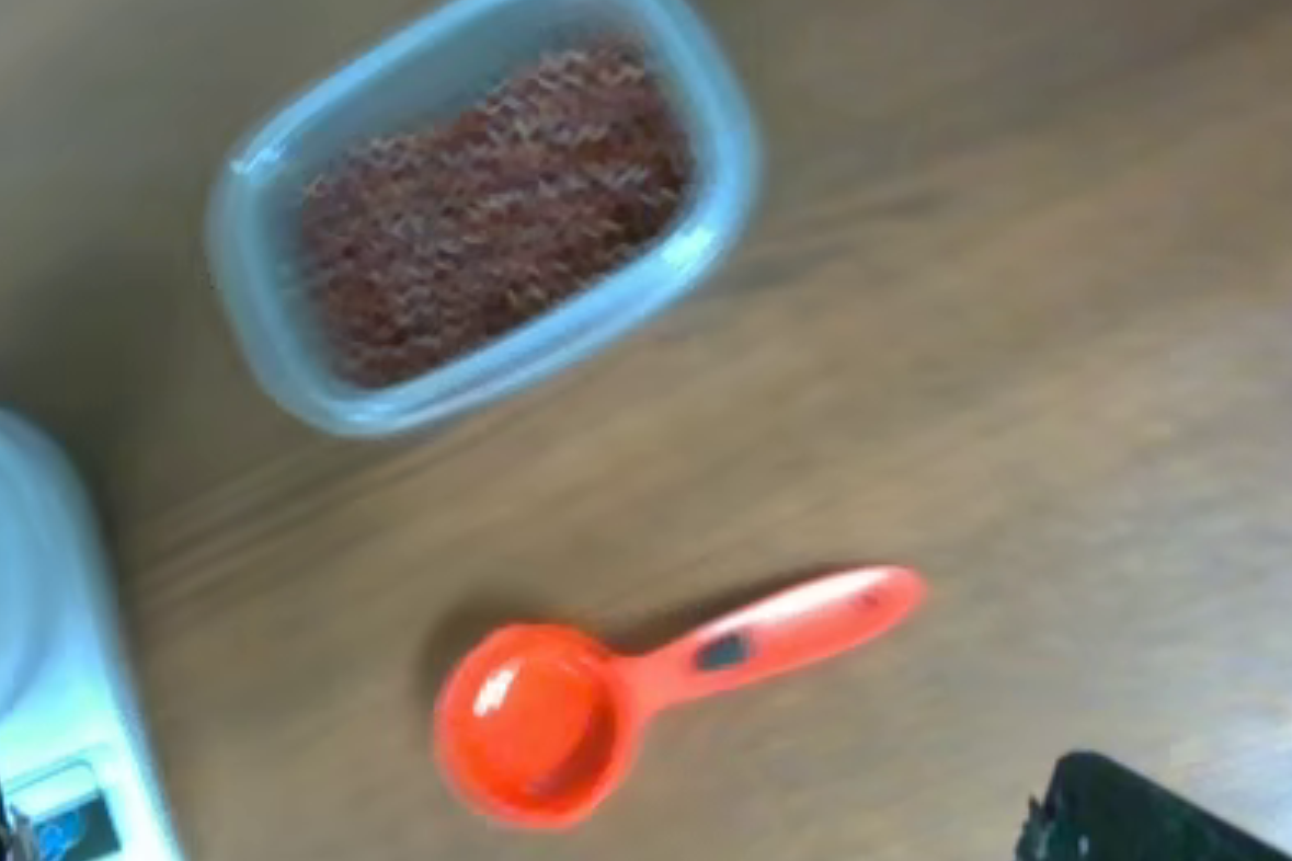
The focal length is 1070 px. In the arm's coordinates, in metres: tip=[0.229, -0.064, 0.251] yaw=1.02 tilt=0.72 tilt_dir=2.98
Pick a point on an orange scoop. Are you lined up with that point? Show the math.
Orange scoop: at (550, 701)
Where the gripper would land if lowered vertically: (792, 693)
Offset right in the image ≈ -0.074 m
Offset up in the image ≈ -0.002 m
Image right, in the arm's axes = (cos(yaw), sin(yaw)) = (cos(1.02), sin(1.02)) = (0.523, 0.852)
Image up, in the arm's axes = (-sin(yaw), cos(yaw)) = (-0.852, 0.523)
Move = offset right × image right + offset up × image up = -0.074 × (0.523, 0.852) + (-0.002) × (-0.852, 0.523) = (-0.037, -0.064) m
Goal = tip + move = (0.229, -0.064) + (-0.037, -0.064) = (0.192, -0.128) m
Distance to move = √((-0.037)² + (-0.064)²) = 0.074 m
Lined up (within 0.02 m)? 0.074 ≥ 0.02, so no
